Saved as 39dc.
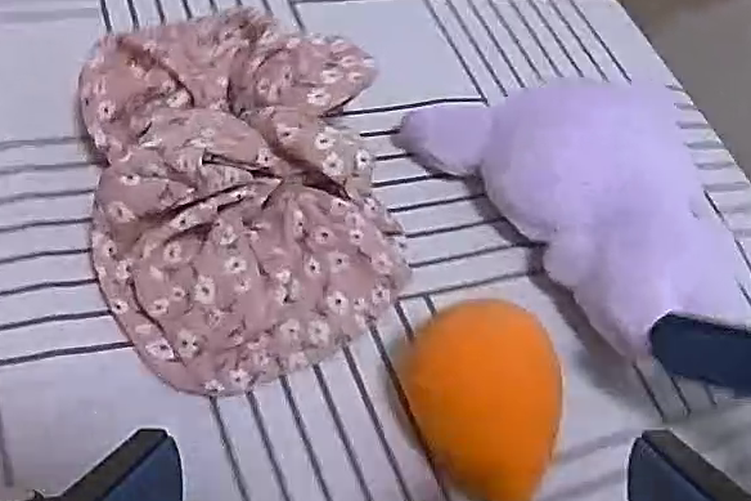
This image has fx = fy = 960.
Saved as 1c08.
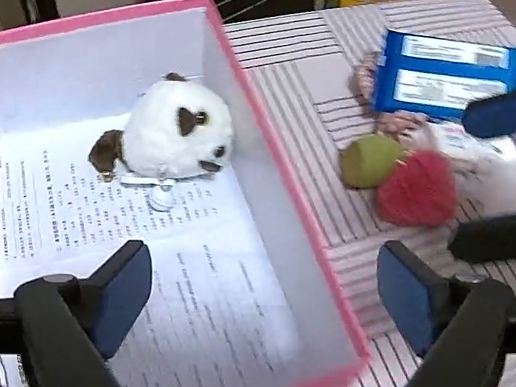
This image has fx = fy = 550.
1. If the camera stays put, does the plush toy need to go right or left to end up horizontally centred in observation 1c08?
Right
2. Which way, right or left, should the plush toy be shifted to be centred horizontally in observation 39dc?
Left
